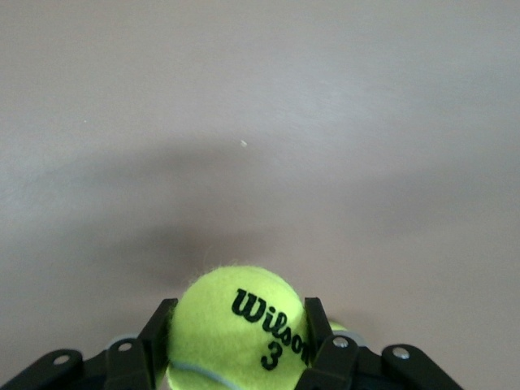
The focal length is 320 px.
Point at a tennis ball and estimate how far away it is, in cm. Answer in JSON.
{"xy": [239, 324], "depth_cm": 12.2}
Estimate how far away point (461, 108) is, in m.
0.316
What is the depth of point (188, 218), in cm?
31.7
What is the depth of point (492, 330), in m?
0.362
